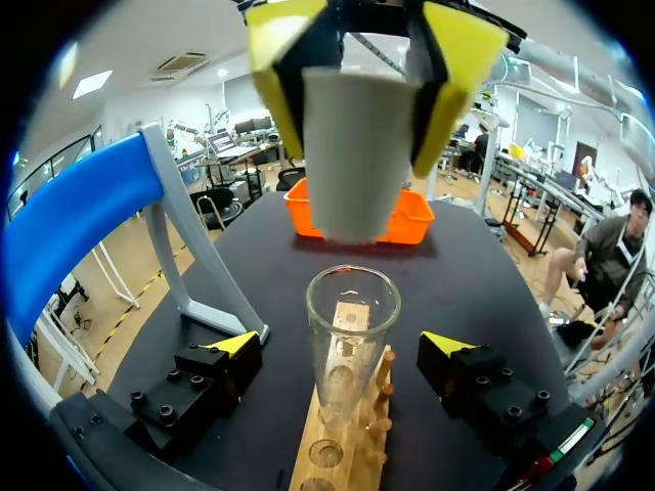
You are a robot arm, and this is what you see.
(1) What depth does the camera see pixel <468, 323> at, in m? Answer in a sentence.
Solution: The depth of pixel <468, 323> is 0.268 m.
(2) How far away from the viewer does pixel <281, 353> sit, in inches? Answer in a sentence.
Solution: From the lens, pixel <281, 353> is about 9.6 in away.
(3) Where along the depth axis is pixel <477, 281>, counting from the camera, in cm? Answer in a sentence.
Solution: The camera is separated from pixel <477, 281> by 33.6 cm.
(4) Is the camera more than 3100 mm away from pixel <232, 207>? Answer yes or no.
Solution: No
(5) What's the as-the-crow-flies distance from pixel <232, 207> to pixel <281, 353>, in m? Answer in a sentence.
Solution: The straight-line distance between pixel <232, 207> and pixel <281, 353> is 1.311 m.
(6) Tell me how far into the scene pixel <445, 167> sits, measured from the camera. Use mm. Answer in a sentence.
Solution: In camera coordinates, pixel <445, 167> has a depth of 4099 mm.
